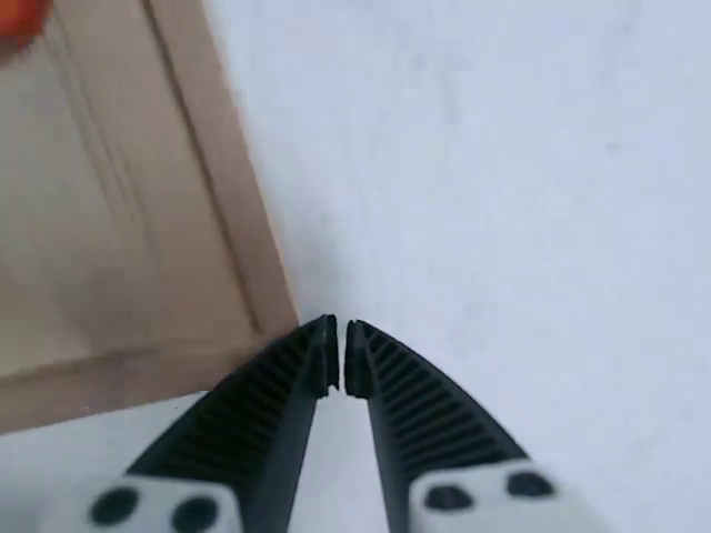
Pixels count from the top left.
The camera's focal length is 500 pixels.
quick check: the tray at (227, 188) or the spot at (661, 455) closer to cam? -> tray at (227, 188)
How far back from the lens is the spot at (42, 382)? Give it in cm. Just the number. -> 13.2
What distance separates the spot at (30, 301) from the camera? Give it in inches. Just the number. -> 4.7
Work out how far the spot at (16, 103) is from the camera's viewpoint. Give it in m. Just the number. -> 0.110
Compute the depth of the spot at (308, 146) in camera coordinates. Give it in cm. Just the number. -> 11.5
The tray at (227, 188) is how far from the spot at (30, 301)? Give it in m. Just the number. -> 0.056
